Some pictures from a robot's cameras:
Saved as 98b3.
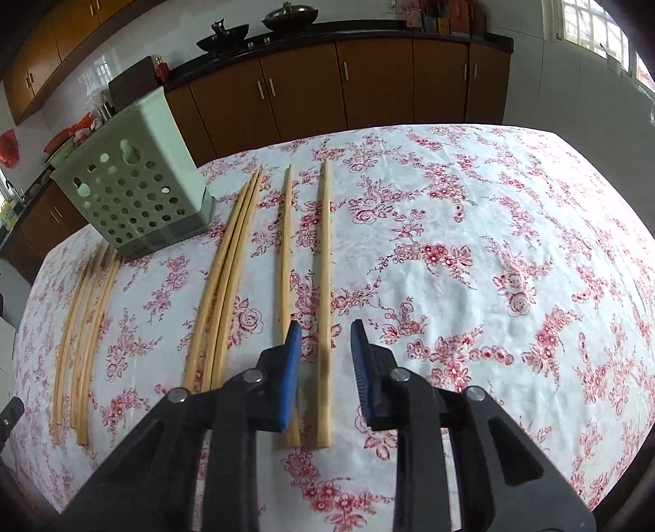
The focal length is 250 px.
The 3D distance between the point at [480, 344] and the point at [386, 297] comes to 7 cm.
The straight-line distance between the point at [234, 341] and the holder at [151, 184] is 15 cm.
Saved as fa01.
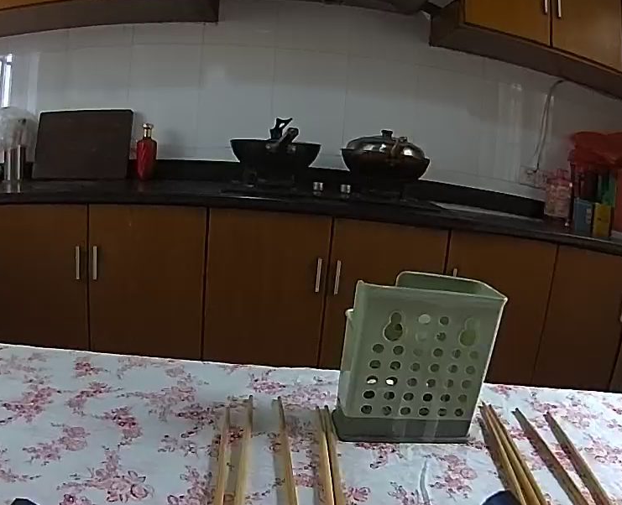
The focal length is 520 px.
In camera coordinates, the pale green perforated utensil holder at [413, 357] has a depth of 43 cm.
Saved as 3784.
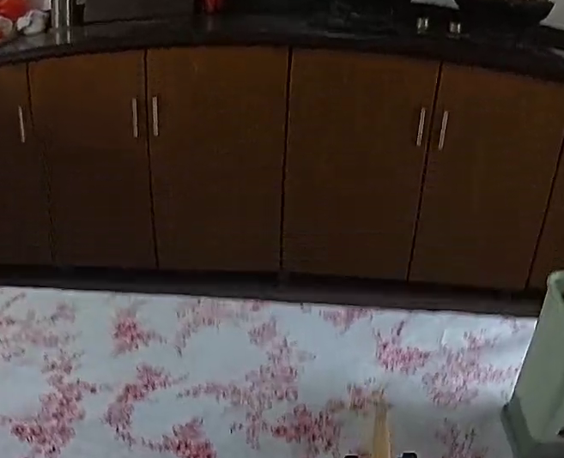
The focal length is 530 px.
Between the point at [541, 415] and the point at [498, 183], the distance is 124 cm.
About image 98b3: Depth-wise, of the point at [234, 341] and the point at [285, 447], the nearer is the point at [285, 447].
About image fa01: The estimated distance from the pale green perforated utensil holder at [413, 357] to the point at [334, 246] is 117 cm.
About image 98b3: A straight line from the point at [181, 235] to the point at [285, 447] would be 21 cm long.
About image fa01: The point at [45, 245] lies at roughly 150 cm from the camera.
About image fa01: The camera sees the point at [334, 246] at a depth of 159 cm.
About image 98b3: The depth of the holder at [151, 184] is 17 cm.
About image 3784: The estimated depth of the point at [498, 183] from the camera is 138 cm.
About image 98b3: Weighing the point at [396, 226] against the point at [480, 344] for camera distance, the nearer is the point at [480, 344].
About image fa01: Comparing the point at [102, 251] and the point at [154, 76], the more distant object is the point at [154, 76].
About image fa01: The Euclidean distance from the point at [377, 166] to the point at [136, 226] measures 83 cm.
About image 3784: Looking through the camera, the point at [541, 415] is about 25 cm away.
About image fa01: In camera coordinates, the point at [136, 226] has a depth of 153 cm.
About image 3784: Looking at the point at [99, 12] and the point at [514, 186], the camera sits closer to the point at [514, 186].
